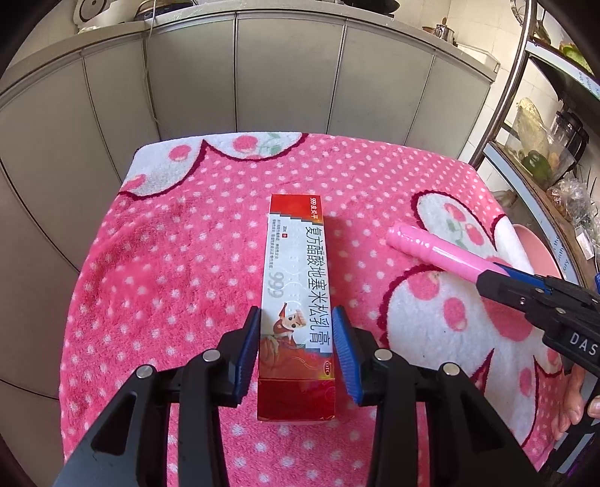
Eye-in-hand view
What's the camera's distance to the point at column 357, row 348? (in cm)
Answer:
8.5 centimetres, roughly.
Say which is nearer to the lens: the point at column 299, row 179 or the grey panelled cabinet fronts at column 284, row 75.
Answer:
That's the point at column 299, row 179.
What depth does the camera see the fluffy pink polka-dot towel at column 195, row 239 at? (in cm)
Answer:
Depth: 17.6 centimetres.
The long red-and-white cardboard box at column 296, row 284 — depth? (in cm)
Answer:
I'd estimate 13.6 centimetres.
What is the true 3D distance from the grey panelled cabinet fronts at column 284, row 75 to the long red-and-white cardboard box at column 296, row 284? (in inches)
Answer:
Straight line: 35.7 inches.
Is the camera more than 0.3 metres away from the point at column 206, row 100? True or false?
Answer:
True
